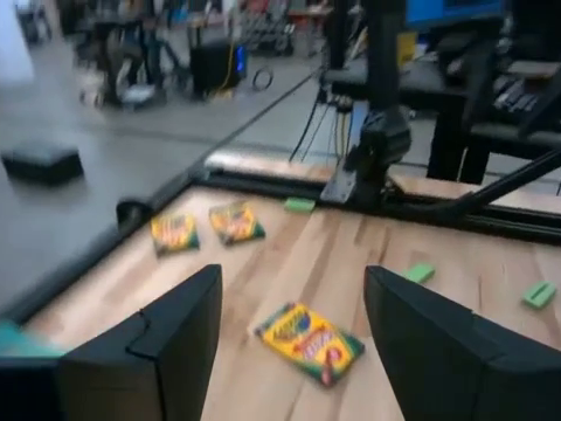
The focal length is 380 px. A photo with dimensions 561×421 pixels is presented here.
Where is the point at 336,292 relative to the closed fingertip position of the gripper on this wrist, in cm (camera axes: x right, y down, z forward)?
(7.1, 9.2, 41.1)

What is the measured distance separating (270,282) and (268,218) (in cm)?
17.3

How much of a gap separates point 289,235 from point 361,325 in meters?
0.214

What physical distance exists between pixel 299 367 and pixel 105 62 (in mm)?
4376

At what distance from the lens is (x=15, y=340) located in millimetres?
379

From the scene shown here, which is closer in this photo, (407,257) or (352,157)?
(407,257)

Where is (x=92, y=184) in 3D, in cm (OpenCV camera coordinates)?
(-137.4, -19.2, 269.2)

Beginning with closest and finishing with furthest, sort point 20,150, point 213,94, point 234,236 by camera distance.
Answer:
1. point 234,236
2. point 20,150
3. point 213,94

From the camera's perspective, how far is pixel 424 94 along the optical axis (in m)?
0.911

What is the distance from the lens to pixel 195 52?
426.5cm

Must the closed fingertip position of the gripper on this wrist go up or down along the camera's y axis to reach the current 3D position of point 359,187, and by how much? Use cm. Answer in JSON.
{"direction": "up", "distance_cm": 6.1}

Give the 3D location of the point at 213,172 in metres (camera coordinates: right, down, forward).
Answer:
(-0.147, -0.082, 0.820)

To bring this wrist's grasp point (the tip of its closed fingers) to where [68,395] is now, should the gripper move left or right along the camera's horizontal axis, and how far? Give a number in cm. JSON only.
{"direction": "left", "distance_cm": 2.5}

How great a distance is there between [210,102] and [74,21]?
5.341ft

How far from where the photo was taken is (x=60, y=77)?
5.072m

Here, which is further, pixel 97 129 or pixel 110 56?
pixel 110 56

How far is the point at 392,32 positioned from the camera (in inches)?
22.31

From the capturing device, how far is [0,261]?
1935 mm

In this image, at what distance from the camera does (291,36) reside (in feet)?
19.729

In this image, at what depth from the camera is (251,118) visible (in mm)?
3831

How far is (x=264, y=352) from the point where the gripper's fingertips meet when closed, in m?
0.358

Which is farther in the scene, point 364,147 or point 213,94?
point 213,94

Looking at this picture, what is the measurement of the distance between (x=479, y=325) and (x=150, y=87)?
15.578 ft

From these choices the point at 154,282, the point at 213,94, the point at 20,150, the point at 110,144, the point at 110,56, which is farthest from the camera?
the point at 213,94

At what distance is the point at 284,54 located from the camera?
20.031 feet

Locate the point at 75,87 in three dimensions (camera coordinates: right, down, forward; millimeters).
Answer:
(-2732, -1641, 4876)

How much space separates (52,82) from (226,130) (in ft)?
10.470
